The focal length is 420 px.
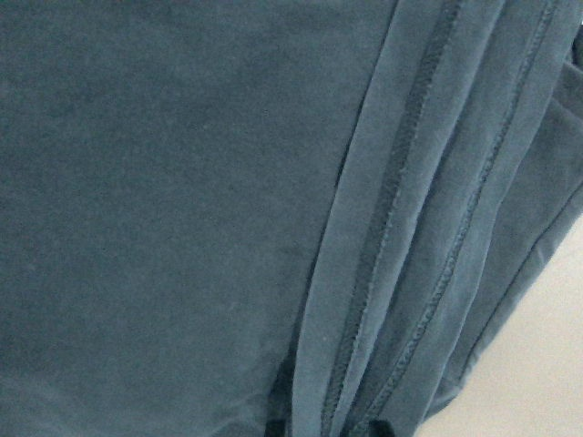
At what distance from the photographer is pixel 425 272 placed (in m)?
0.168

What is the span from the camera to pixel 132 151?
13.5 cm

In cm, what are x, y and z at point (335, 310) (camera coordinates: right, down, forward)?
(1.6, 3.6, 16.0)

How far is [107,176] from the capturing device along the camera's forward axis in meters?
0.134

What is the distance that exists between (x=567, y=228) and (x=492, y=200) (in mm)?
40

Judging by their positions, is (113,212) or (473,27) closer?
(113,212)

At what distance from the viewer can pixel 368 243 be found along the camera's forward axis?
160mm

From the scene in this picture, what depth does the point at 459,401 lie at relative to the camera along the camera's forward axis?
0.191m

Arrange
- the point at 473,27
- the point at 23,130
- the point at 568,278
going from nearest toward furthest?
the point at 23,130
the point at 473,27
the point at 568,278

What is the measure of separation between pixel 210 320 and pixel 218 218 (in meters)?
0.035

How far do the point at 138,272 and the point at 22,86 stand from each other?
0.065 m

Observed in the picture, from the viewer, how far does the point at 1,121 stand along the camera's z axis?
122 millimetres

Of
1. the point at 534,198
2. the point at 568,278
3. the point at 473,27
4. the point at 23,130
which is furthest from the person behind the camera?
the point at 568,278

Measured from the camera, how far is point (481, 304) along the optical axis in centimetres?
18.1

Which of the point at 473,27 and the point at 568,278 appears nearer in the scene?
the point at 473,27

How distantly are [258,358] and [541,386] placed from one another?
14.6 cm

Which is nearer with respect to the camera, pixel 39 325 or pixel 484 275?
pixel 39 325

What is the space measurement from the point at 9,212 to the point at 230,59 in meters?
0.083

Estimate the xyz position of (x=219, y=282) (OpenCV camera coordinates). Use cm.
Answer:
(-2.6, 2.3, 14.7)

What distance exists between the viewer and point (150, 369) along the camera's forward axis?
0.466 feet

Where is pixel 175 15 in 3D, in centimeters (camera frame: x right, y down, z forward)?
(-3.6, -6.2, 12.9)

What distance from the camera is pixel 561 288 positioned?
0.198 metres

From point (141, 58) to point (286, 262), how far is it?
83mm
